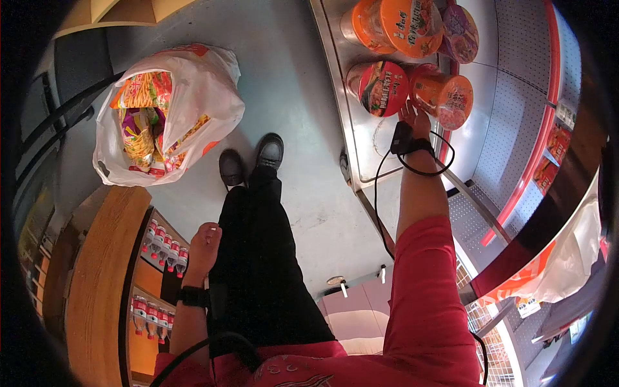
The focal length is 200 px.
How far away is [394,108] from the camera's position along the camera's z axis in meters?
0.416

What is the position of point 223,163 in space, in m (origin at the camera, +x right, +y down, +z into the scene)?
(-0.332, -0.100, 0.679)

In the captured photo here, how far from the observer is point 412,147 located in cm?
32.9

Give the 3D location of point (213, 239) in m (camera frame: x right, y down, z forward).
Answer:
(-0.202, 0.100, 0.355)

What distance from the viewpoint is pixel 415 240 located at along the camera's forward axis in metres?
0.225

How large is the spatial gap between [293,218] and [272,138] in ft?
1.487

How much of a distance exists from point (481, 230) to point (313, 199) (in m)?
1.005

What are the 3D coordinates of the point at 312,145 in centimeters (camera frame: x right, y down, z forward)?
(-0.4, -17.7, 76.6)

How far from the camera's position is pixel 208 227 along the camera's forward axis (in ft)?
1.234

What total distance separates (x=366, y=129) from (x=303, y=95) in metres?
0.250

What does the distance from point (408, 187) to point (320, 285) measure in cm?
169.7

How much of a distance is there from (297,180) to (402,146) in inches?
22.56

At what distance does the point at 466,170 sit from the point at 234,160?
1159 millimetres

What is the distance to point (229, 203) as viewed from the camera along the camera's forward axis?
2.204ft

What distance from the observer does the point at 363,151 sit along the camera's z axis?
2.022 ft

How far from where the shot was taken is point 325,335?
0.398 metres

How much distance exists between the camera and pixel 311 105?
66.0 cm

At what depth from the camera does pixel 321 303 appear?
1732mm
